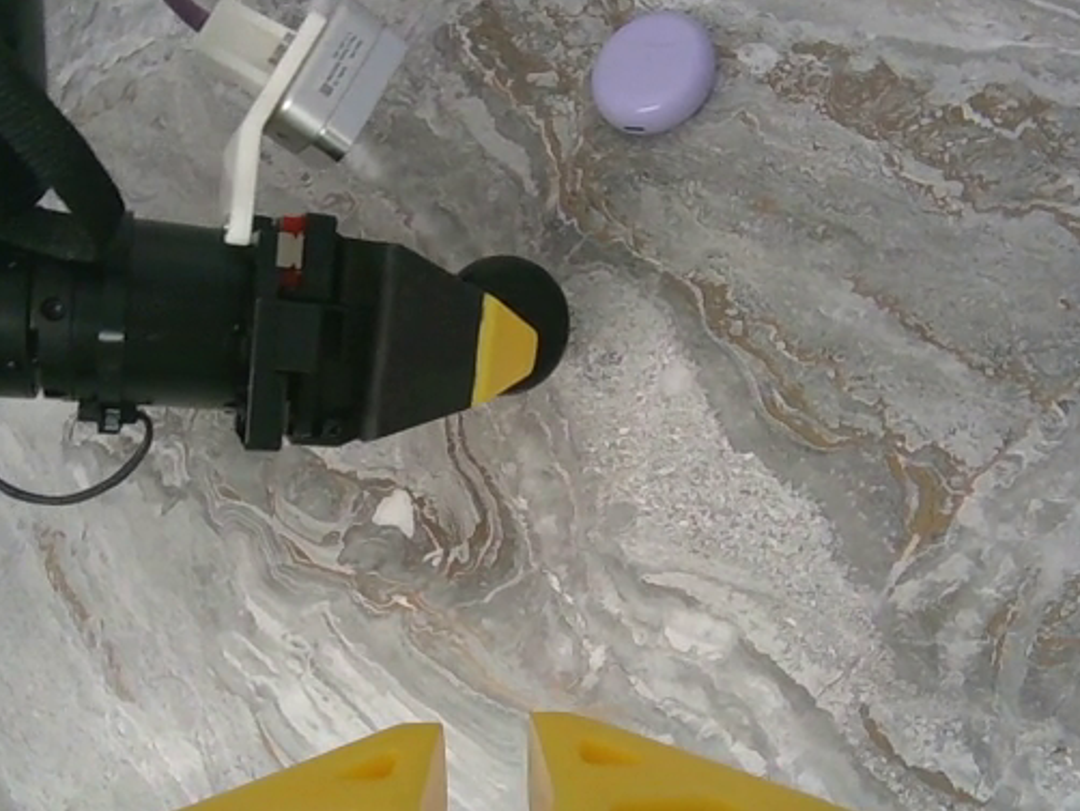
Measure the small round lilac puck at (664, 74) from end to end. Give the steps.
True span ≈ 4.9 cm
Edge pixels: (592, 74), (715, 74)
Span in the image = 715 - 592 = 123 px
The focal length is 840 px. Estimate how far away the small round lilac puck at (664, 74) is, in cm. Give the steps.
Distance from the camera = focal length × true span / span in the image = 840 × 4.9 / 123 = 33.5 cm
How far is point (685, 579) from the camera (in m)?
0.30
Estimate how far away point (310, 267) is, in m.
0.23
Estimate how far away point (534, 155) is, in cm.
36.9
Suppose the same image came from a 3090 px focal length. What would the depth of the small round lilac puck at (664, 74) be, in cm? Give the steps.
Distance from the camera = focal length × true span / span in the image = 3090 × 4.9 / 123 = 123.1 cm
